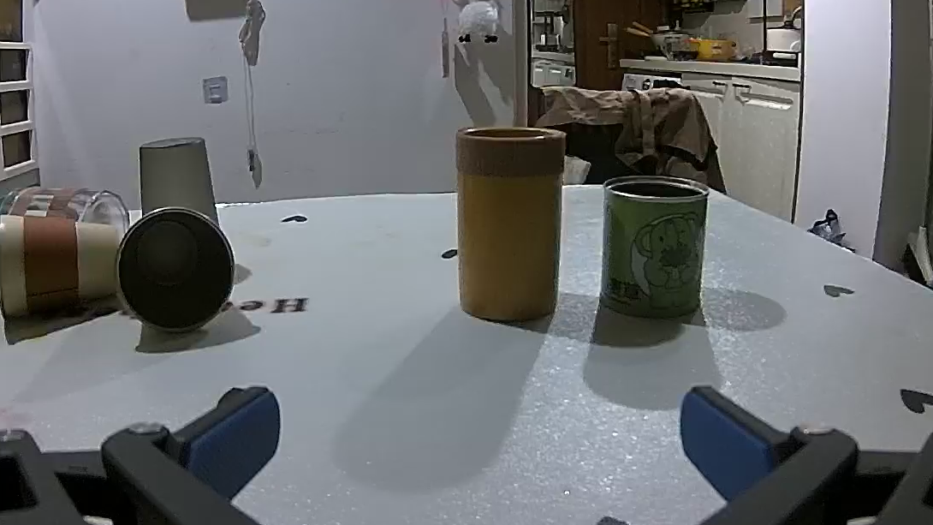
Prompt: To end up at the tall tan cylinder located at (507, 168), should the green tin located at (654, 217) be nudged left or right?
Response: Left.

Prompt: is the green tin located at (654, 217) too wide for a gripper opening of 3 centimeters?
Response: Yes.

